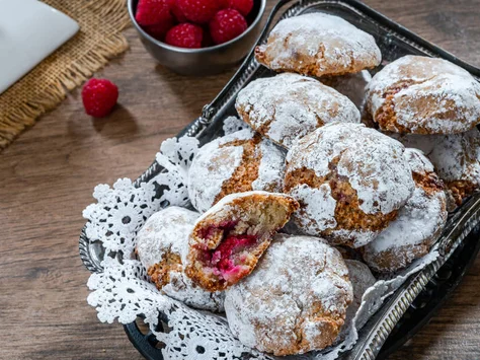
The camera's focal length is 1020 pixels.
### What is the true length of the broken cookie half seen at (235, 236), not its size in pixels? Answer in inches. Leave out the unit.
2.3

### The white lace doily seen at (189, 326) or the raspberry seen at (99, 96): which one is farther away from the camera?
raspberry

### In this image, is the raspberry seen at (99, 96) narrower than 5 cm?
yes

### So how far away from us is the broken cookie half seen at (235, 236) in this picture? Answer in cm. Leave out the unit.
49.0

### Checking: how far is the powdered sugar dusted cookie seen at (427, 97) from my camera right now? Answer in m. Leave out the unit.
0.515

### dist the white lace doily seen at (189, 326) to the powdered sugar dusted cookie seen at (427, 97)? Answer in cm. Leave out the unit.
16.5

